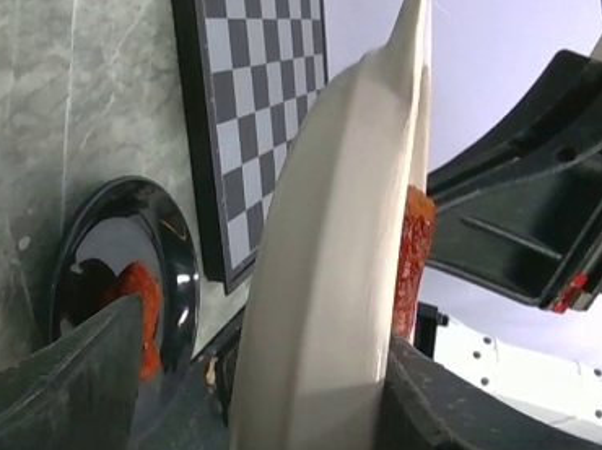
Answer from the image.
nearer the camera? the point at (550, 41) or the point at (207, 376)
point at (207, 376)
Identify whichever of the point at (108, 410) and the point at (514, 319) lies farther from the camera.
point at (514, 319)
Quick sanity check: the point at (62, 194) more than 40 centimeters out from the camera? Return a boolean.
false
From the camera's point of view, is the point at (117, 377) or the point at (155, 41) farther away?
point at (155, 41)
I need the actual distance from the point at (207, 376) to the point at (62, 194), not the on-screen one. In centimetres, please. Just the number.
20.9
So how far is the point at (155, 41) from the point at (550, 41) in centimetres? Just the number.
47.7
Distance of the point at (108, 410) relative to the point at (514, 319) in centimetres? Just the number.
76.1
